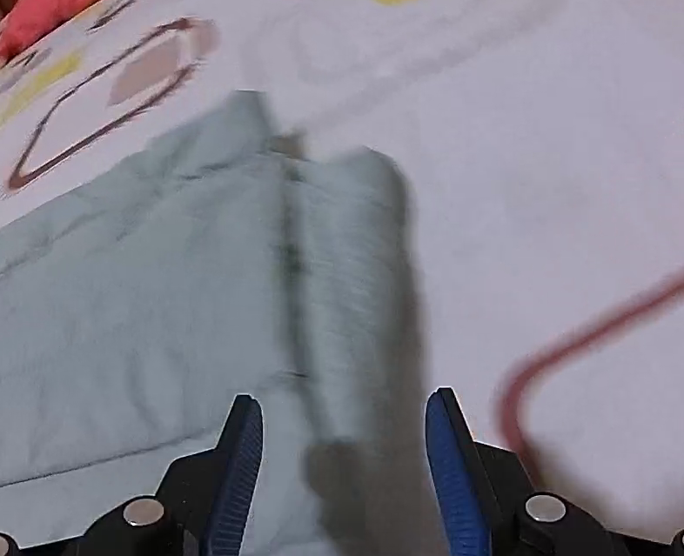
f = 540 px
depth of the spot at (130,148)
I'd estimate 37.9 cm.

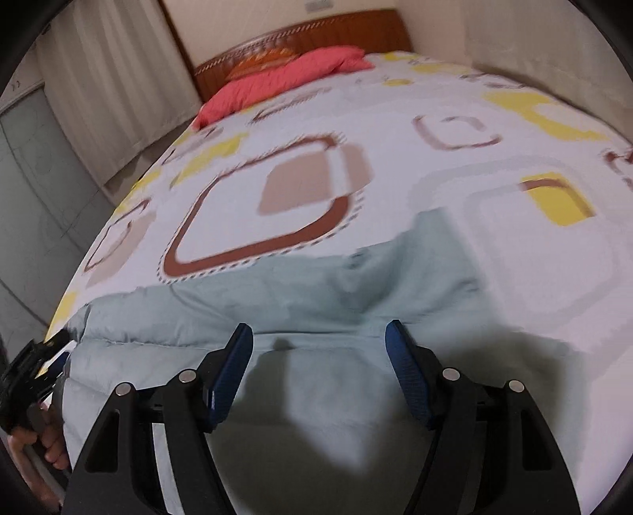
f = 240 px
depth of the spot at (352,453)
I'd estimate 9.3 cm.

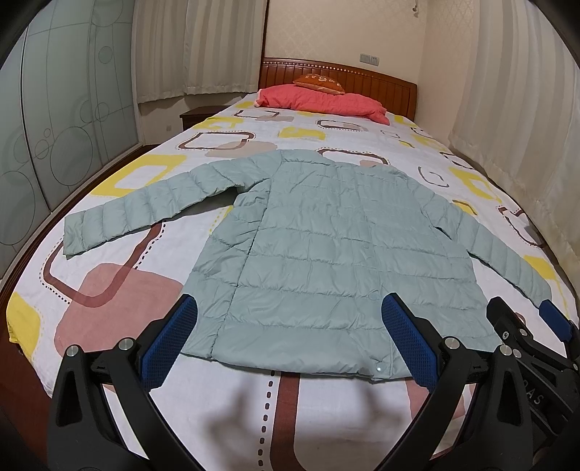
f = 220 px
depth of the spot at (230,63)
I'd estimate 142.4 cm.

